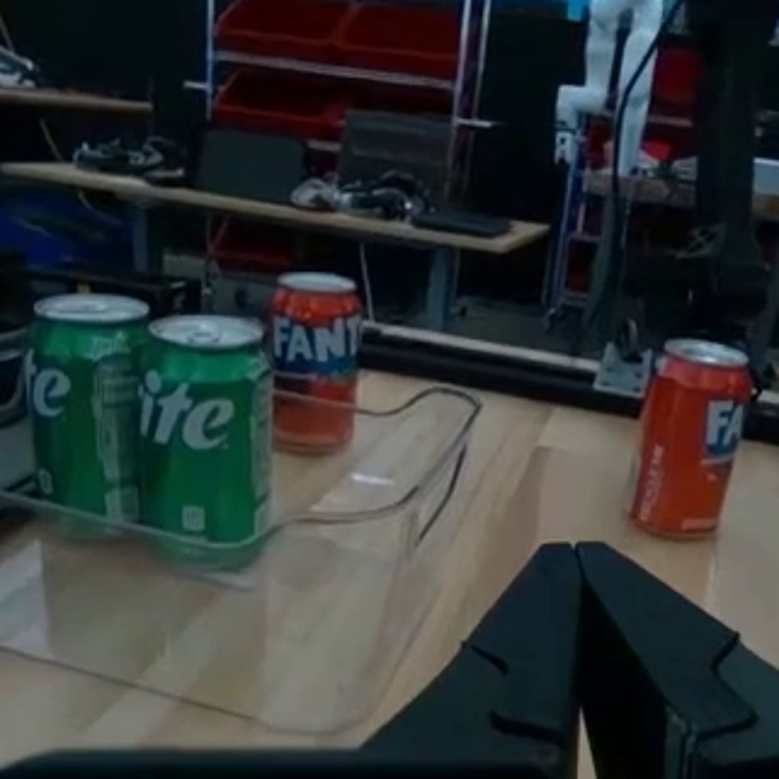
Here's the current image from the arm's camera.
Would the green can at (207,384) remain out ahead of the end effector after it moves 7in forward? Yes
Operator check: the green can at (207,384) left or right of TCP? Left
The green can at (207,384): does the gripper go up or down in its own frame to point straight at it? Down
